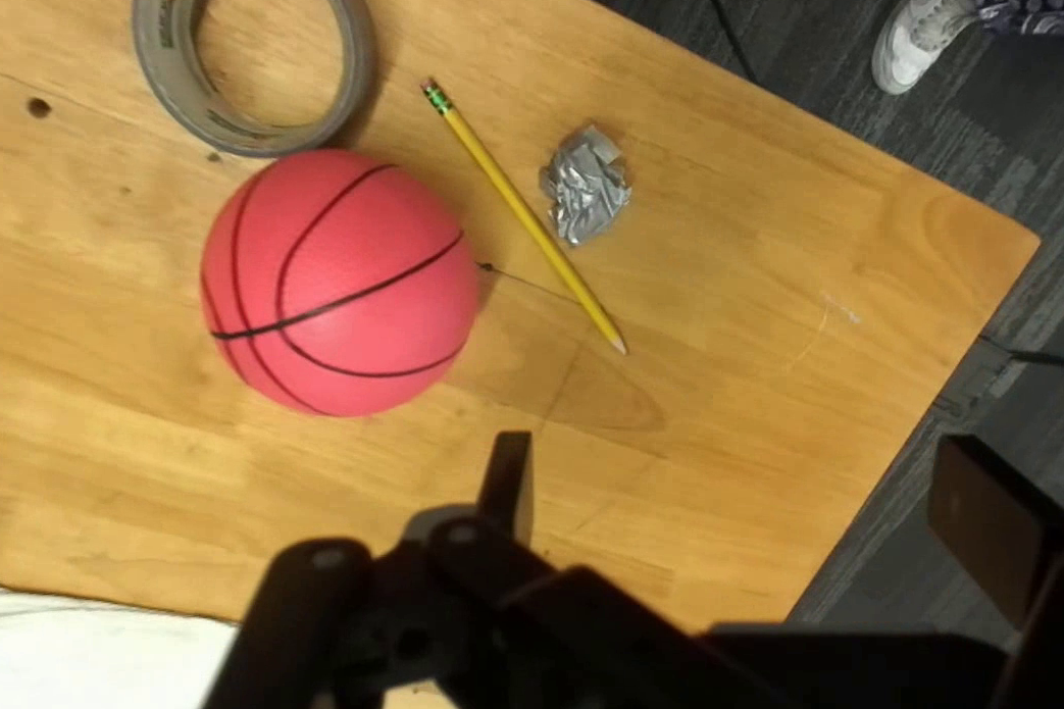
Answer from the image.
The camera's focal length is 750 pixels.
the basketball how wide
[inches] 4.4 inches.
